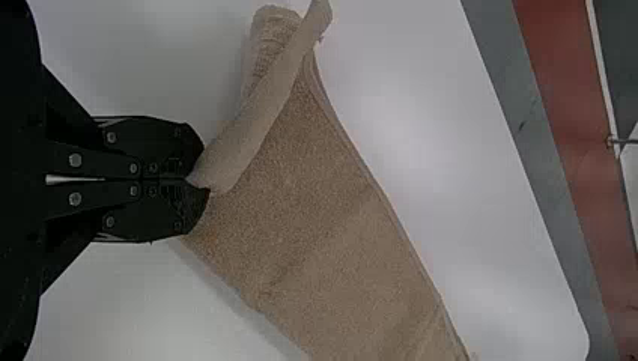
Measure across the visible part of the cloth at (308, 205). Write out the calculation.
True span ≈ 18.6 cm
Opposite edges: (194, 251), (373, 180)
Span in the image = √((373 − 194)² + (251 − 180)²) = 193 px
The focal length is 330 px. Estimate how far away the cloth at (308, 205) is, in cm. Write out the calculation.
Distance from the camera = focal length × true span ÷ span in the image = 330 × 18.6 ÷ 193 = 31.8 cm
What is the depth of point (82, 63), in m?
0.207
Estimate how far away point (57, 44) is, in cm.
19.9
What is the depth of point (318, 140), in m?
0.308
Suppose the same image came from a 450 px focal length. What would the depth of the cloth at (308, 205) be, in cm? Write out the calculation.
Distance from the camera = focal length × true span ÷ span in the image = 450 × 18.6 ÷ 193 = 43.4 cm
